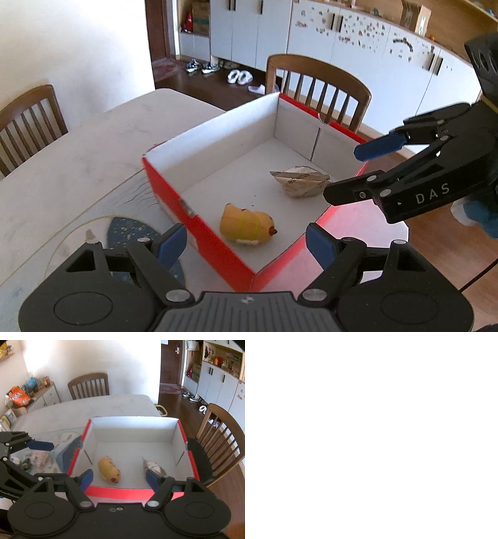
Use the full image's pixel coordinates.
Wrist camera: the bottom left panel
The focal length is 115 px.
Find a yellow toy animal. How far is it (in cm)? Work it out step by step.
Pixel: (109, 471)
Edge pixels: (100, 459), (117, 482)
Size in the image = √((117 - 100)² + (482 - 459)²) = 29 px
True size ≈ 7.7 cm
Distance from the camera = focal length · true size / size in the image = 115 · 7.7 / 29 = 30.5 cm
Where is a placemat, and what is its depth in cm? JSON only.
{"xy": [64, 441], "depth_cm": 44.1}
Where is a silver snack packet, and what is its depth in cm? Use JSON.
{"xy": [155, 467], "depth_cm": 27.5}
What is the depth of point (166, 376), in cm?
240.9
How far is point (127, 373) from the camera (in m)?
1.09
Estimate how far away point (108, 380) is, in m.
1.15
